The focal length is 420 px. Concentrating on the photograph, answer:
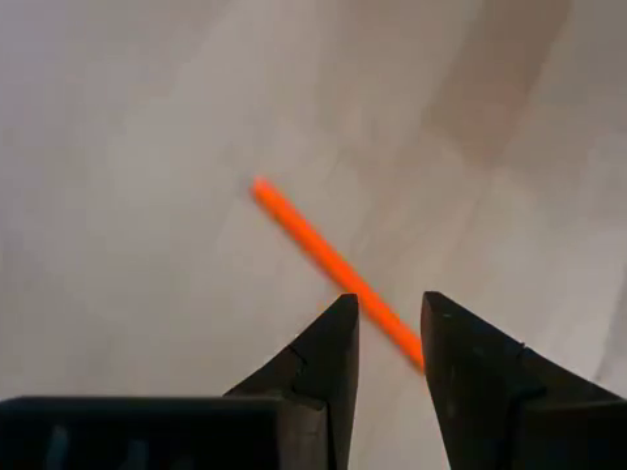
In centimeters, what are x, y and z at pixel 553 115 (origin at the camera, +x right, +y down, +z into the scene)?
(13.7, -6.9, 23.3)

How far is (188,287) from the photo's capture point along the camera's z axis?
0.516 ft

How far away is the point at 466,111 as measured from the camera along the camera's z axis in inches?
8.44

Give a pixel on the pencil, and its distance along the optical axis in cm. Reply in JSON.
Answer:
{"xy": [325, 261], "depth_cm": 17.5}

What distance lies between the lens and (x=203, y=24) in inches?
7.12

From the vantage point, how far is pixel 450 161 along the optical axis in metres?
0.204

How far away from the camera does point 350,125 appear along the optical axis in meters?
0.192

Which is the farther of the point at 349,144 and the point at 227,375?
the point at 349,144

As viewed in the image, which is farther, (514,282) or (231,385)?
(514,282)

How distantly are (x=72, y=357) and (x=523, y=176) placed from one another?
0.216 metres

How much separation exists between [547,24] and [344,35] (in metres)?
0.140

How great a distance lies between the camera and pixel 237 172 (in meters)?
0.172

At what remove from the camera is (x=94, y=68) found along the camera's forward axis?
164mm

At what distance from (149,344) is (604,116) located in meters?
0.277

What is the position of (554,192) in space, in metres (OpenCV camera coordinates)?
(0.131, -0.023, 0.222)

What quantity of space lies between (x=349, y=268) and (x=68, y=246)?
0.103 m

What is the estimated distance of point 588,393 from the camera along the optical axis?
0.056 metres

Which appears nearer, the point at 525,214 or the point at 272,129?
the point at 272,129
